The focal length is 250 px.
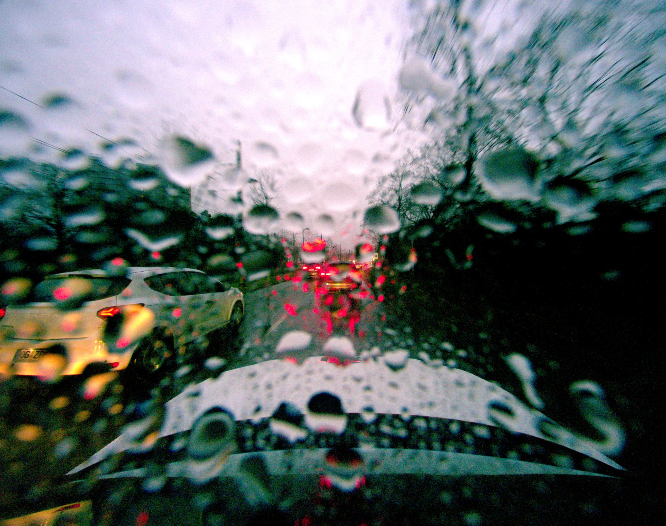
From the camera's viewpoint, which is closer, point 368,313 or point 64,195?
point 368,313

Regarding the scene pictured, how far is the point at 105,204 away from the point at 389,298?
3030 cm

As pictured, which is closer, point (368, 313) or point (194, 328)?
point (194, 328)

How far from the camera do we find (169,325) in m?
3.69

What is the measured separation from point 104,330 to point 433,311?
619 cm

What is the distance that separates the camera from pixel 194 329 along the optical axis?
429cm

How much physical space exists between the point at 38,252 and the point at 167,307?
36241 mm

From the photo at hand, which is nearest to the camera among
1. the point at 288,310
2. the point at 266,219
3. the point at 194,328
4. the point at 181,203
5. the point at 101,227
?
the point at 194,328

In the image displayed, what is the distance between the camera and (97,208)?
23.3m

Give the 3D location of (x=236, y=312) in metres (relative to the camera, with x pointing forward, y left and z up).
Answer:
(5.79, 2.36, -1.18)

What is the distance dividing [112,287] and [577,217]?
43.1 feet

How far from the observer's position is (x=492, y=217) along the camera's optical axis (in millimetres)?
14872

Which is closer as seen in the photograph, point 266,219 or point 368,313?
point 368,313

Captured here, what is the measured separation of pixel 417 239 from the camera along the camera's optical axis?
23.1 m

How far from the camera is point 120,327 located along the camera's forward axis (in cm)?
288

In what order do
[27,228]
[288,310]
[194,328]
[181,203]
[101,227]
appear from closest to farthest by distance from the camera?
[194,328] < [288,310] < [181,203] < [101,227] < [27,228]

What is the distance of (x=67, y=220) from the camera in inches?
930

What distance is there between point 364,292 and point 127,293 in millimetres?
7897

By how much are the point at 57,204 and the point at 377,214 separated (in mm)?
27974

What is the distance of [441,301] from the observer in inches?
282

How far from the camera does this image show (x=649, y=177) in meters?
7.69

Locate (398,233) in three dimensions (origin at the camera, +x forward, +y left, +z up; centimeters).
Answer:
(2479, -600, 279)

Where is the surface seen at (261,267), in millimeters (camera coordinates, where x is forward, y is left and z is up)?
(75972, 23217, -1798)
